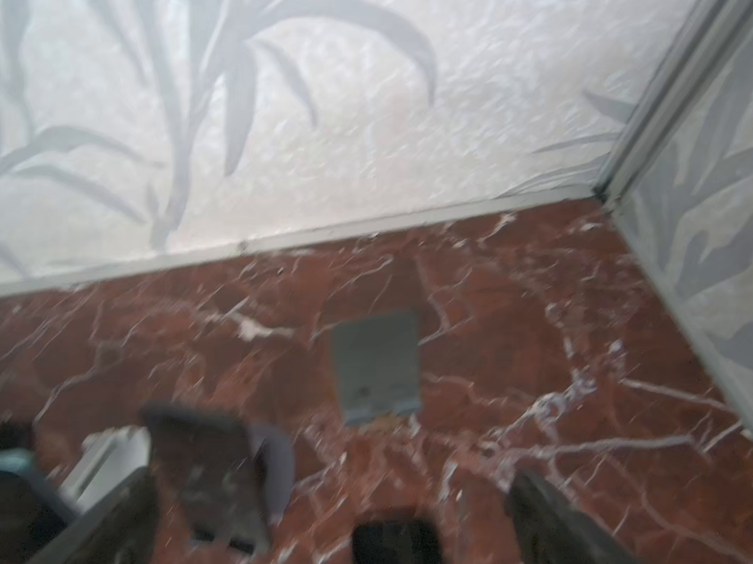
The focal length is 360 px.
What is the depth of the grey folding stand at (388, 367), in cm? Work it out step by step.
True size ≈ 7.0 cm
Edge pixels: (332, 372), (419, 365)
Size in pixels = √((419 − 332)² + (372 − 365)²) = 87 px
Distance = focal length × true size ÷ size in pixels = 360 × 7.0 ÷ 87 = 29.0 cm
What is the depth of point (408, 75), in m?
0.352
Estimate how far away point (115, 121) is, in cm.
36.3
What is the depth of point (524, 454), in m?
0.315
